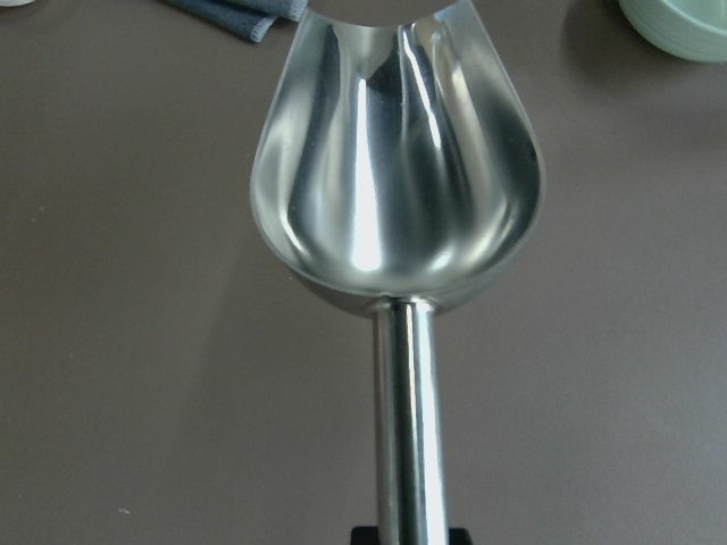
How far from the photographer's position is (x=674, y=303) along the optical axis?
0.307m

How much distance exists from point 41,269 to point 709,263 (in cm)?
39.8

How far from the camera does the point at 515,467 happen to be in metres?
0.286

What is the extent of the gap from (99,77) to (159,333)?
17.5cm

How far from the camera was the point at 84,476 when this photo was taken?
11.24 inches

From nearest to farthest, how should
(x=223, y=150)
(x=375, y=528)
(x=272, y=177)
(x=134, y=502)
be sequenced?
(x=375, y=528), (x=272, y=177), (x=134, y=502), (x=223, y=150)

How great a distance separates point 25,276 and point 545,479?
32.0 centimetres

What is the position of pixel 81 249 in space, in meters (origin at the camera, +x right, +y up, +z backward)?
(-0.170, 0.013, -0.315)

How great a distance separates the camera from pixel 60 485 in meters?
0.284

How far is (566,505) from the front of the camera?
0.282 meters

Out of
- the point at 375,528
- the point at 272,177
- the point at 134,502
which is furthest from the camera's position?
the point at 134,502

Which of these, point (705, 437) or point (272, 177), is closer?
point (272, 177)

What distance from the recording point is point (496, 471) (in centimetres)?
28.6

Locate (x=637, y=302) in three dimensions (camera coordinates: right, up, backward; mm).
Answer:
(160, -19, -307)

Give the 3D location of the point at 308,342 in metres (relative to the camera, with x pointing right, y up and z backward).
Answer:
(-0.032, -0.041, -0.302)

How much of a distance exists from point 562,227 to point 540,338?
70 mm

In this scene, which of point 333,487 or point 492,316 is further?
point 492,316

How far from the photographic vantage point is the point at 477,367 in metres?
0.299

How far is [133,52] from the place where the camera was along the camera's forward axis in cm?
34.5

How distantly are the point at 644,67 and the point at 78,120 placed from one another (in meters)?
0.367

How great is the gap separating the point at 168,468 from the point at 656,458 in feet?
0.875

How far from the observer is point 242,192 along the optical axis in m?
0.323

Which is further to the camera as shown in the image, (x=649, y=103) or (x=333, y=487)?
(x=649, y=103)
